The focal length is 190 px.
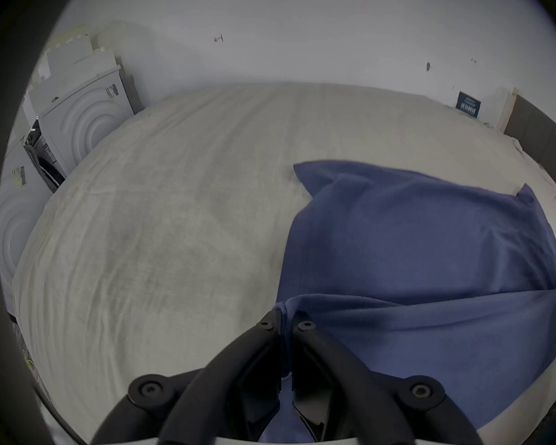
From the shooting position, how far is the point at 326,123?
320mm

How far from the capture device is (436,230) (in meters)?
0.152

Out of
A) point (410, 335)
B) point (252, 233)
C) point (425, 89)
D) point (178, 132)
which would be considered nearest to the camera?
point (410, 335)

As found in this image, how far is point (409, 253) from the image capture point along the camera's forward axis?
0.144 meters

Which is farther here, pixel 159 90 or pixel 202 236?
pixel 159 90

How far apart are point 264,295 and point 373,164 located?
0.203 meters

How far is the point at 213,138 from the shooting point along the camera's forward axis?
31.7cm

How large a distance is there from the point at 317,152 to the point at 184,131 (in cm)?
31.1

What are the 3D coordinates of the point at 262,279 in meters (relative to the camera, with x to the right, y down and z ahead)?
(-0.013, 0.047, 0.152)

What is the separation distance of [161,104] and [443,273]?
1.128m

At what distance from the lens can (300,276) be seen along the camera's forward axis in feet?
0.464

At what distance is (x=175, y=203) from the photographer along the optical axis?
0.218 metres

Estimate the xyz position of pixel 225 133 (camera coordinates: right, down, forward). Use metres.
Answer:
(-0.098, -0.167, 0.323)

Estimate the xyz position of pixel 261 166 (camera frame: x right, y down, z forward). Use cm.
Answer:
(-2.2, -7.4, 24.4)

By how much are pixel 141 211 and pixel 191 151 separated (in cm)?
13.8

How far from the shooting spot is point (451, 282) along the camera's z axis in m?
0.117

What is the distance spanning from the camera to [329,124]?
31.6cm

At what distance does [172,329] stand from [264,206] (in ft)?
0.490

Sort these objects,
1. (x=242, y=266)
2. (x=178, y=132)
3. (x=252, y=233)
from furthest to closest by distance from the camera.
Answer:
(x=178, y=132) → (x=252, y=233) → (x=242, y=266)

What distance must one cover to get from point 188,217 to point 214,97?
1.954 feet

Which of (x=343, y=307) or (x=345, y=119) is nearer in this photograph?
(x=343, y=307)

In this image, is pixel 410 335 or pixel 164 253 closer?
pixel 410 335

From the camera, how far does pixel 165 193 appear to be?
23.2cm
